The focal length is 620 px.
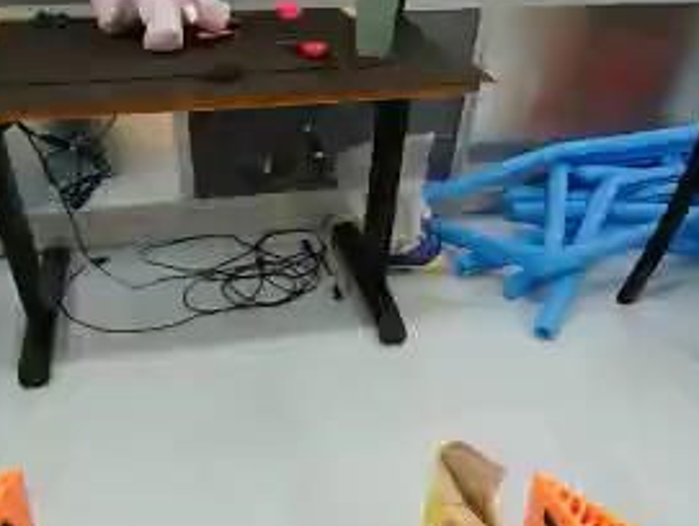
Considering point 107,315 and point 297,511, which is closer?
point 297,511

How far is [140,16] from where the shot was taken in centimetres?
132.3

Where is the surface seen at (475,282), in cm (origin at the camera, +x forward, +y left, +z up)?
(185.1, -36.0, -6.5)

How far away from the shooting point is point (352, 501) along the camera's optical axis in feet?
3.839

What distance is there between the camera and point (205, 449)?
4.080 ft

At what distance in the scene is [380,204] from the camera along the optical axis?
1579 millimetres

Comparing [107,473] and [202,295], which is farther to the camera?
[202,295]

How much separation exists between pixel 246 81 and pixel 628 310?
3.993 ft

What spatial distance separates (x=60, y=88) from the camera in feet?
3.712

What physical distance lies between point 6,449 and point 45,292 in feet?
1.326

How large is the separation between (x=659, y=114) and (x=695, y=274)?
538 mm

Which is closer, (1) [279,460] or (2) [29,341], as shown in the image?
(1) [279,460]

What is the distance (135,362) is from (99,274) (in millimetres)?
416

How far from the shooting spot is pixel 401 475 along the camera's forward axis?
4.056ft

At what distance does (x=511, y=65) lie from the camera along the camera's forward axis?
192.4 centimetres

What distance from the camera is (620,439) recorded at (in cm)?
137.0

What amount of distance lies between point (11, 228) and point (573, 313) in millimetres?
1431

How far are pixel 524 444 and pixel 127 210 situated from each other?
4.168ft

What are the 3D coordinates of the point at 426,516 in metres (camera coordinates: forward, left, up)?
(0.925, -0.121, -0.393)

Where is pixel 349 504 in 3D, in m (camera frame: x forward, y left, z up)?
(1.164, -0.002, -0.474)

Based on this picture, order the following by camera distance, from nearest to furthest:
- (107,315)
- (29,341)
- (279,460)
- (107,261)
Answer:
(279,460) → (29,341) → (107,315) → (107,261)

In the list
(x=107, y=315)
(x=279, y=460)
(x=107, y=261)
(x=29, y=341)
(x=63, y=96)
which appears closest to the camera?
(x=63, y=96)

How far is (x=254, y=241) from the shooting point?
1970mm
